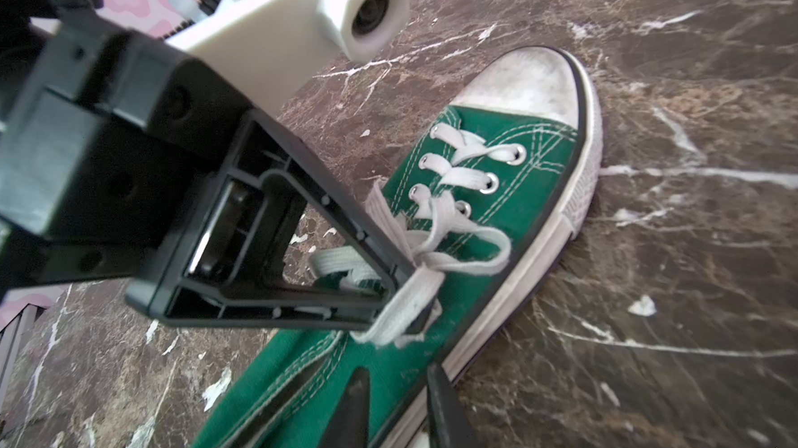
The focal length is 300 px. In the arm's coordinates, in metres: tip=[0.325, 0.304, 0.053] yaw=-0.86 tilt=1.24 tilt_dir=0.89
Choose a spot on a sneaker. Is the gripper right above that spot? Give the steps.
Sneaker: pixel (480, 205)
Going straight down, the gripper lands at: (418, 396)
Gap right in the image ≈ 0.037 m
Gap up in the image ≈ 0.067 m
Image right, in the arm's axes = (cos(yaw), sin(yaw)) = (cos(-0.86), sin(-0.86)) = (0.652, -0.758)
Image up, in the arm's axes = (-sin(yaw), cos(yaw)) = (0.758, 0.652)
Move = gap right × image right + gap up × image up = 0.037 × (0.652, -0.758) + 0.067 × (0.758, 0.652) = (0.075, 0.016) m
Target = tip + move = (0.325, 0.304) + (0.075, 0.016) = (0.400, 0.320) m
Distance to move = √(0.075² + 0.016²) = 0.077 m
Lined up (within 0.02 m)? 0.077 ≥ 0.02, so no
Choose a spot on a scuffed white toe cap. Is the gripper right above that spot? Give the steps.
Scuffed white toe cap: pixel (525, 84)
Going straight down, the gripper lands at: (418, 396)
Gap right in the image ≈ 0.073 m
Gap up in the image ≈ 0.119 m
Image right, in the arm's axes = (cos(yaw), sin(yaw)) = (cos(-0.86), sin(-0.86)) = (0.652, -0.758)
Image up, in the arm's axes = (-sin(yaw), cos(yaw)) = (0.758, 0.652)
Move = gap right × image right + gap up × image up = 0.073 × (0.652, -0.758) + 0.119 × (0.758, 0.652) = (0.138, 0.022) m
Target = tip + move = (0.325, 0.304) + (0.138, 0.022) = (0.463, 0.326) m
Distance to move = √(0.138² + 0.022²) = 0.140 m
Lined up (within 0.02 m)? 0.140 ≥ 0.02, so no
